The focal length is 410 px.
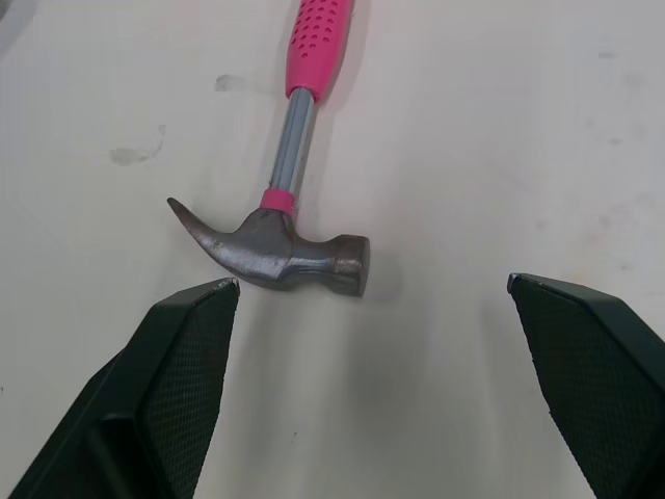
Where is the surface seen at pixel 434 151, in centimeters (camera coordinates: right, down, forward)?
(3.9, -3.8, 15.8)

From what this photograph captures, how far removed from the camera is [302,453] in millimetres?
124

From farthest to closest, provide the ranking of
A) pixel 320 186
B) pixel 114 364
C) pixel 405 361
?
1. pixel 320 186
2. pixel 405 361
3. pixel 114 364

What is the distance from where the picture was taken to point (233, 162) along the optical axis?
171 millimetres

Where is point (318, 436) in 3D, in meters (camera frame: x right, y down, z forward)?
(-0.005, 0.058, 0.126)

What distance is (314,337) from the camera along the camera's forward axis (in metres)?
0.139

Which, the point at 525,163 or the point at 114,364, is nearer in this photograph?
the point at 114,364

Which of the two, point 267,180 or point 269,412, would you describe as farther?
point 267,180

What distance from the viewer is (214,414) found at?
84mm

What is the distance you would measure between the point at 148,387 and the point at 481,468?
94 millimetres

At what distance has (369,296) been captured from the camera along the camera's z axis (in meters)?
0.141

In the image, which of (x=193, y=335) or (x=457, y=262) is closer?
(x=193, y=335)

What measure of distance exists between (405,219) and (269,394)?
7.7 centimetres

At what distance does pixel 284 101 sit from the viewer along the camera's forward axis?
0.590 ft

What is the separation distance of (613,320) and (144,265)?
151 millimetres

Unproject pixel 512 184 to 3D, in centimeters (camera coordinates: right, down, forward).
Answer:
(6.5, -2.4, 14.9)

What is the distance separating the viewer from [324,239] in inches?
5.96

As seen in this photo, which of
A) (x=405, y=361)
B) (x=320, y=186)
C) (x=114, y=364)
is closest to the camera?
(x=114, y=364)

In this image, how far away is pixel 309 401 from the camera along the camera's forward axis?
0.131 m

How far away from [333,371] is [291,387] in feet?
0.048

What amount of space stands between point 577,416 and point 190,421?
7.0 centimetres

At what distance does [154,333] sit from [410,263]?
0.095 metres

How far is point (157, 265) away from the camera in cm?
15.7
